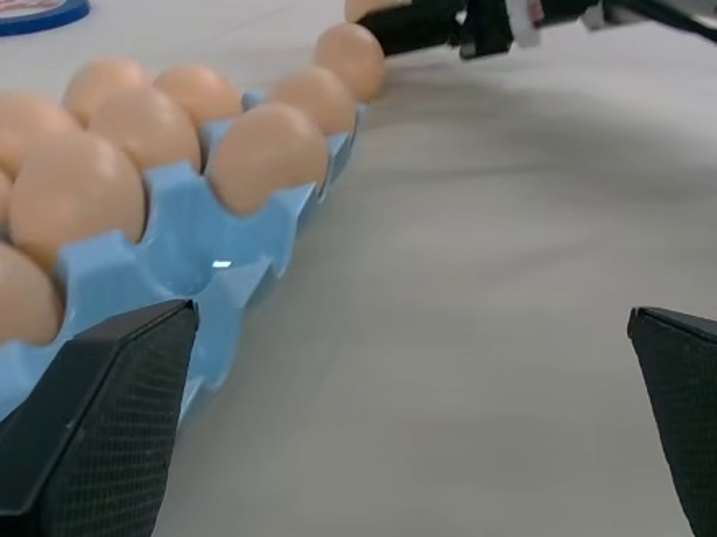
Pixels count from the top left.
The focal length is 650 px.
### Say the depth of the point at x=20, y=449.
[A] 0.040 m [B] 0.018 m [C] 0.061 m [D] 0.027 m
[C]

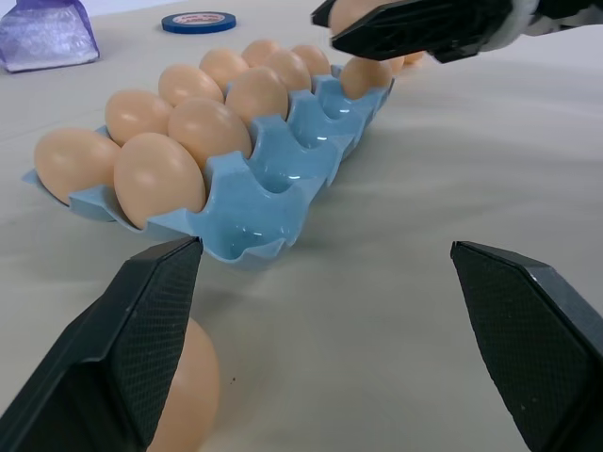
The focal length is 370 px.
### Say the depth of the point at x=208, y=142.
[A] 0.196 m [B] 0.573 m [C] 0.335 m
[A]

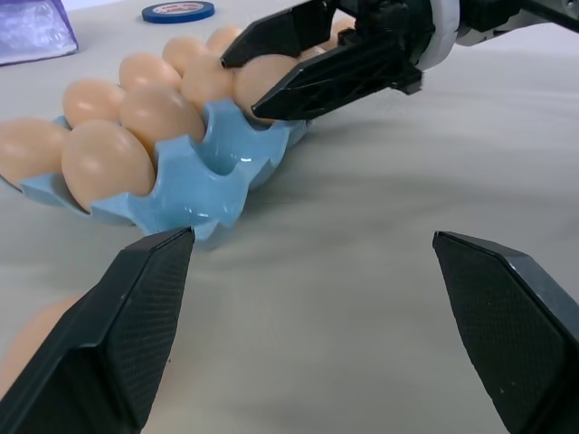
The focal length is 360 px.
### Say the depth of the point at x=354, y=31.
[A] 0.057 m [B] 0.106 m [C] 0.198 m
[C]

